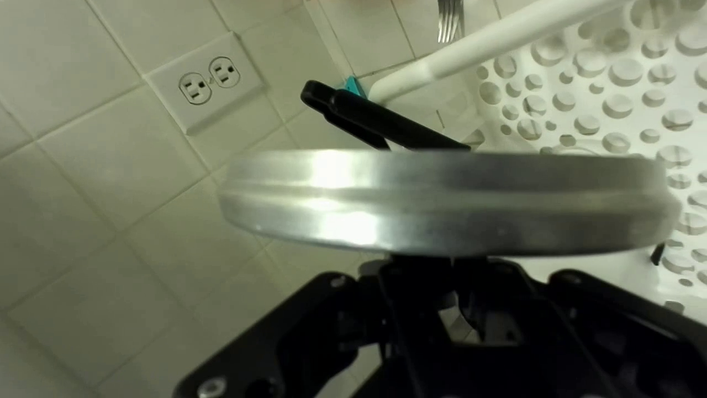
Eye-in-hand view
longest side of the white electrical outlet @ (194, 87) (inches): 4
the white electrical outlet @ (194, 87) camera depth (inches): 17
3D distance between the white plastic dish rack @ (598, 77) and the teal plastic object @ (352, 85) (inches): 12
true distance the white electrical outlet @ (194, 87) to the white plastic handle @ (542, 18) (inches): 14
